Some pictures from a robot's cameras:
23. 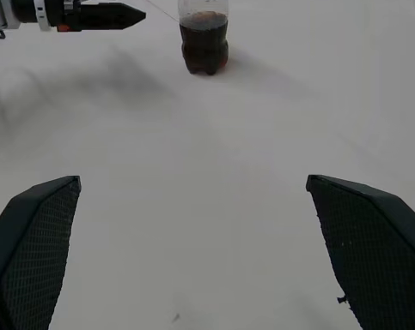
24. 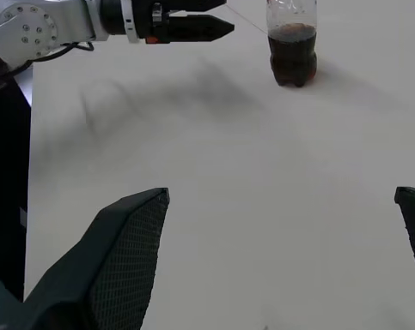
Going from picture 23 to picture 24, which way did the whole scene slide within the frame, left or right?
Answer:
right
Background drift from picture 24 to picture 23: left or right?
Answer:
left
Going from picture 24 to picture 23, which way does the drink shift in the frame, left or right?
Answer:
left
